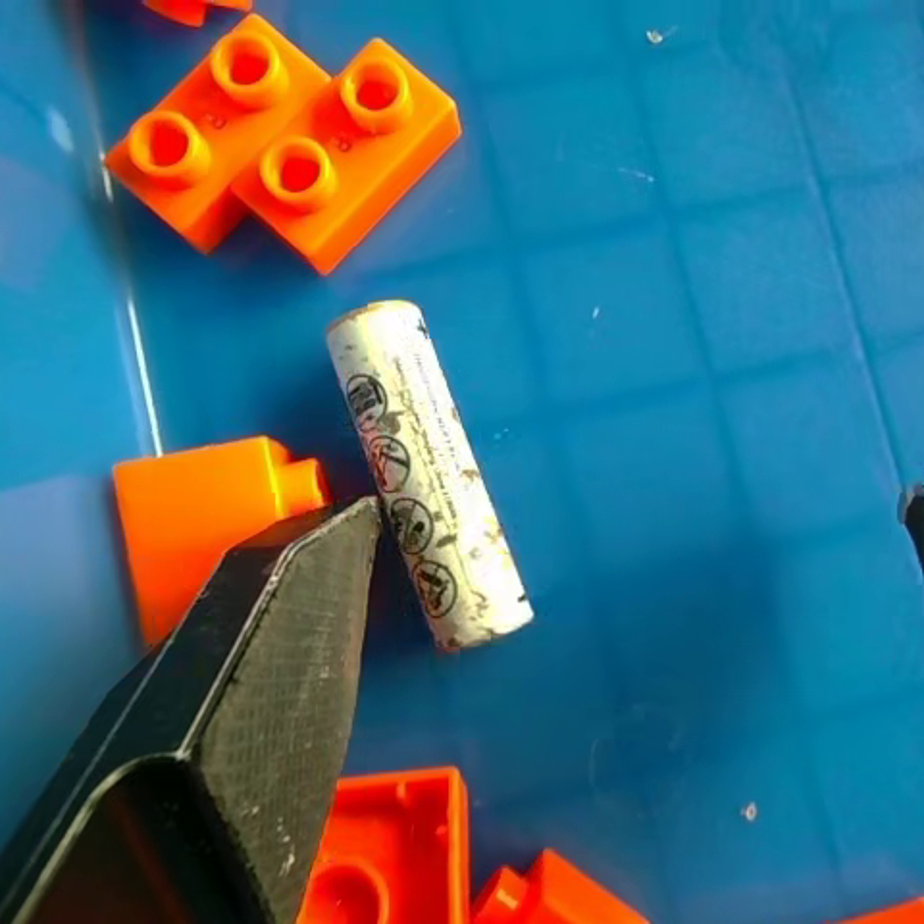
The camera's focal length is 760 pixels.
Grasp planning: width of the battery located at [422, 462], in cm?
That'd be about 1.3 centimetres.
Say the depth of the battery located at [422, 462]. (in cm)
The battery located at [422, 462] sits about 9.7 centimetres away.
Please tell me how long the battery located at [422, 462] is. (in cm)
Looks like 4.6 centimetres.
